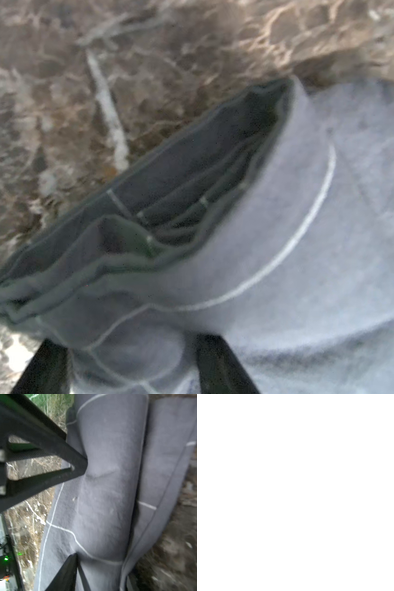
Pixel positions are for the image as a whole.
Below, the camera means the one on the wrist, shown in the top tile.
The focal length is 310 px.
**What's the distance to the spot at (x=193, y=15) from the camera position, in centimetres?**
Approx. 8.0 cm

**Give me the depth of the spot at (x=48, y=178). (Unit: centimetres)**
Approx. 8.4 cm

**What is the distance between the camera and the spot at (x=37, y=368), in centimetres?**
Approx. 7.5 cm

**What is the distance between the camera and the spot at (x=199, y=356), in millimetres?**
Approx. 95 mm

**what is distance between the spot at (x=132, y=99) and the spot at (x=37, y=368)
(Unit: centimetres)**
Approx. 6.9 cm

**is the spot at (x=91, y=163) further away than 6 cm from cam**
Yes

